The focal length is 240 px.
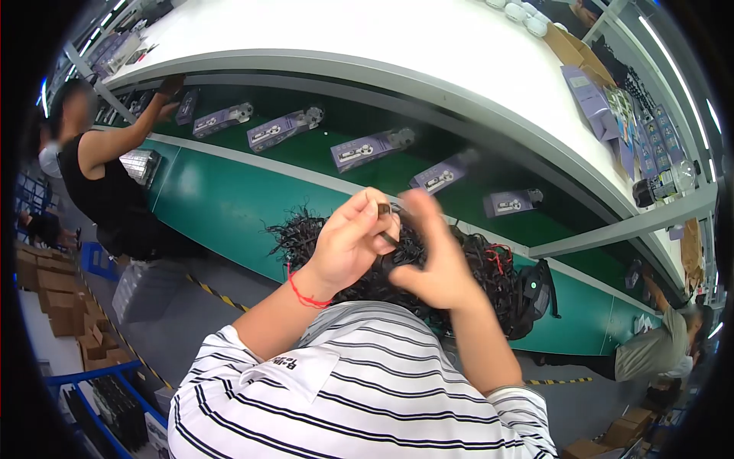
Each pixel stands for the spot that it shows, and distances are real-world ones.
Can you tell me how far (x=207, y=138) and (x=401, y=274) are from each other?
1.067 meters

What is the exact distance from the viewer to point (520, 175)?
2.500 feet

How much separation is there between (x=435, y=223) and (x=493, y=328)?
0.191 meters

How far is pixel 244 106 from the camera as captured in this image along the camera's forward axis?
2.606 feet

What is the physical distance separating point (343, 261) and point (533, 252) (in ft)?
2.690

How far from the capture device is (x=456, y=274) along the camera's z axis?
11.14 inches

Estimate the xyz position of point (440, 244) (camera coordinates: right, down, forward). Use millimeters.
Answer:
(81, 15, 279)

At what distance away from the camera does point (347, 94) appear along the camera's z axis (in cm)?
79.1

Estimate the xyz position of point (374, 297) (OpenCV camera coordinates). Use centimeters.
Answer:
(0.3, 17.9, 63.0)

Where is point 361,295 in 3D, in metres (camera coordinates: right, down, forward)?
(-0.034, 0.177, 0.642)

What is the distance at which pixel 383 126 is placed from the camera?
2.801 ft

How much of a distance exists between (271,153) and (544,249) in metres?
1.109

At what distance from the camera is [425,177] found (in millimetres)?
727

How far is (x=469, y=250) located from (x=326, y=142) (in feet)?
2.074

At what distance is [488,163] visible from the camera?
75.2cm

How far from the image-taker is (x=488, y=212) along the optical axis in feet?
2.493

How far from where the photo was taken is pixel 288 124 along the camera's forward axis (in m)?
0.761
